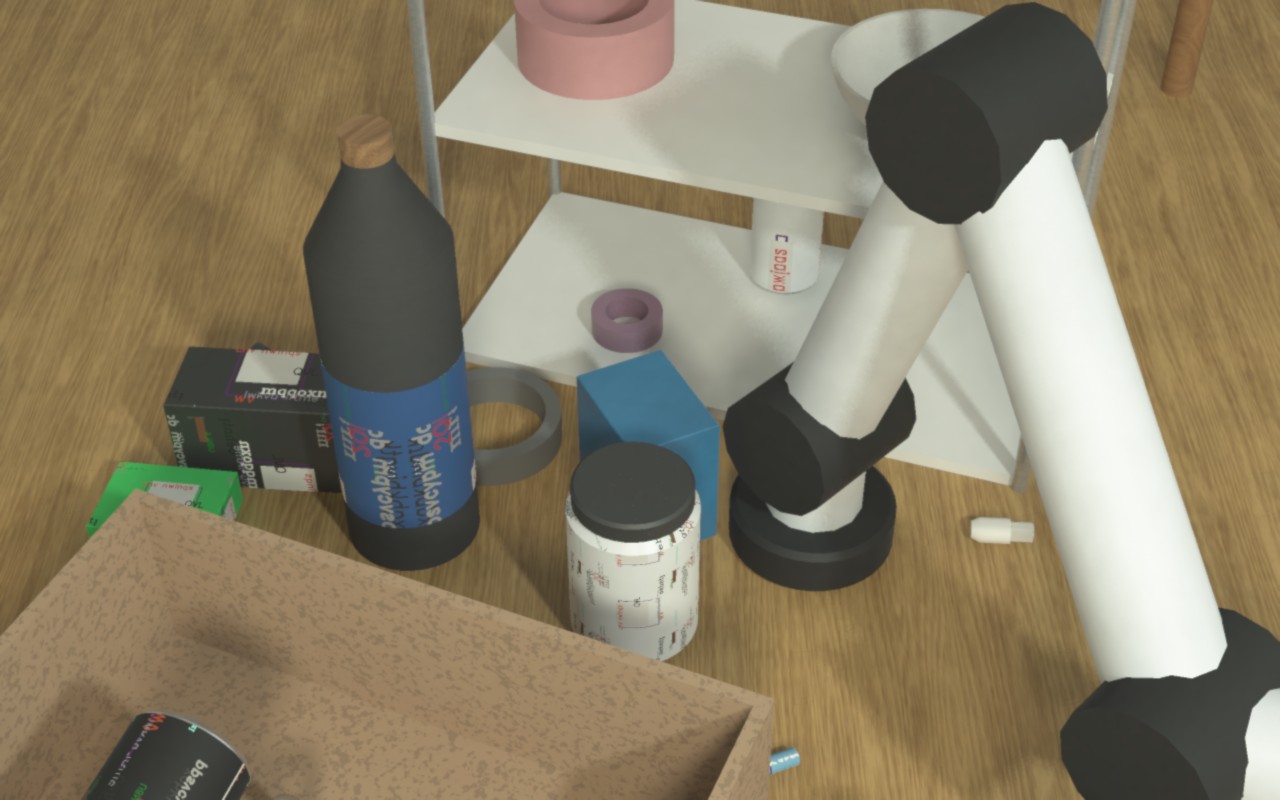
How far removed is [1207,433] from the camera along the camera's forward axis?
49.16 inches

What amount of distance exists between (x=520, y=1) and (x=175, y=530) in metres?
0.43

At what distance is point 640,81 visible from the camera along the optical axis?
3.936ft

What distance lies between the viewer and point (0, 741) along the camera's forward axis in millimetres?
967

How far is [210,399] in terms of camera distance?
1.17m

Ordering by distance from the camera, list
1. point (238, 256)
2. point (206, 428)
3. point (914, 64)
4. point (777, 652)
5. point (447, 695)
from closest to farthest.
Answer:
point (914, 64) < point (447, 695) < point (777, 652) < point (206, 428) < point (238, 256)

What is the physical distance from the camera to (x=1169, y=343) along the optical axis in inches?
52.09

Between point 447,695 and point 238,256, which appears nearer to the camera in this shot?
point 447,695

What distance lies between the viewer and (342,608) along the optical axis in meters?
1.02

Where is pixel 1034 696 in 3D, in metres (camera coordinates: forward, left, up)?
(1.074, -0.240, -0.180)

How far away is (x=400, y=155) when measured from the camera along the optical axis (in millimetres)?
1517

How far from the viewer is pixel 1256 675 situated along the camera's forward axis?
0.83 meters

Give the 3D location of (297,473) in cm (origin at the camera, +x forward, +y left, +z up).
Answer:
(119.8, 23.2, -5.0)

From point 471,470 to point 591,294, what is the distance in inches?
10.20

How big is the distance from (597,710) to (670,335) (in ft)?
1.34

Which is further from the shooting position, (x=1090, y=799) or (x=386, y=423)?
(x=386, y=423)

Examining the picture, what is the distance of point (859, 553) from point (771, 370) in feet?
0.69
